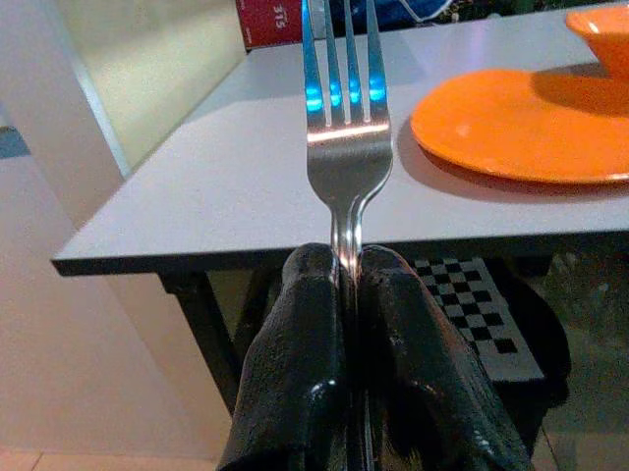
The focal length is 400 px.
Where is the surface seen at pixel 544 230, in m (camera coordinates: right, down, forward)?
(0.130, -0.001, 0.226)

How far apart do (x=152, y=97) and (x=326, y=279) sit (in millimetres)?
489

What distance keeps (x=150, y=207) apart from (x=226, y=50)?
0.536 meters

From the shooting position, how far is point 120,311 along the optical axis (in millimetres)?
552

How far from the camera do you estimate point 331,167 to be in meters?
0.113

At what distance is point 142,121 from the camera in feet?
1.522

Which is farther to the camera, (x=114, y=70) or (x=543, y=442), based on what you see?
(x=543, y=442)

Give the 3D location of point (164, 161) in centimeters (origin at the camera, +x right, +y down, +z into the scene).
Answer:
(-14.6, -6.7, 38.1)

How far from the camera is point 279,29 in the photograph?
2.740 feet

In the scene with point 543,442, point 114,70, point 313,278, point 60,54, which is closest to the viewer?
point 313,278

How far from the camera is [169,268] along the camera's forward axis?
0.265 meters

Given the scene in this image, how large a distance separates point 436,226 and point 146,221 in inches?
8.20

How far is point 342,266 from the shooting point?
9.7 centimetres

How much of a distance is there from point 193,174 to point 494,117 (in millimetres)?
268

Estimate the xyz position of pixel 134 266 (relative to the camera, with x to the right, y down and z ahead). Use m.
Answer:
(-0.123, 0.024, 0.267)

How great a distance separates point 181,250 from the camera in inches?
10.15

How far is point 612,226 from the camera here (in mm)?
219

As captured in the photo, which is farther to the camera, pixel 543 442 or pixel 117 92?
pixel 543 442

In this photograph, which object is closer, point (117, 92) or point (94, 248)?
point (94, 248)

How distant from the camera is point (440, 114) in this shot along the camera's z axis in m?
0.349

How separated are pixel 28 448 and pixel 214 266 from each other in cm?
98.8

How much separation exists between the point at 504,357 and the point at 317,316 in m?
0.666

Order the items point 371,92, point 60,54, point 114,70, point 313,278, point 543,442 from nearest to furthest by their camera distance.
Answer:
1. point 313,278
2. point 371,92
3. point 60,54
4. point 114,70
5. point 543,442
